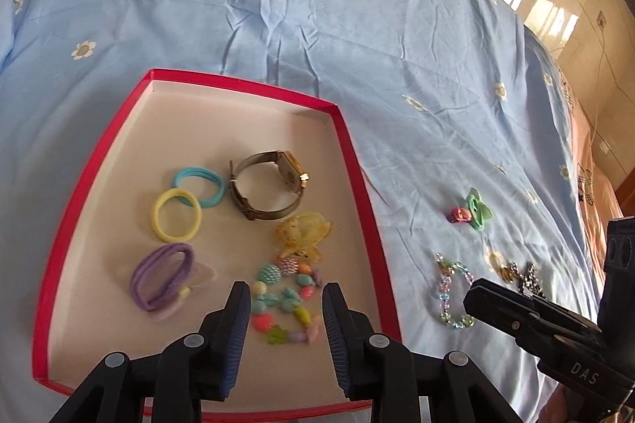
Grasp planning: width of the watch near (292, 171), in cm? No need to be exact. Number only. 6
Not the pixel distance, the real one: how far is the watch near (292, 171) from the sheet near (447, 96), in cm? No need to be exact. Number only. 47
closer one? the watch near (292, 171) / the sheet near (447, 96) watch
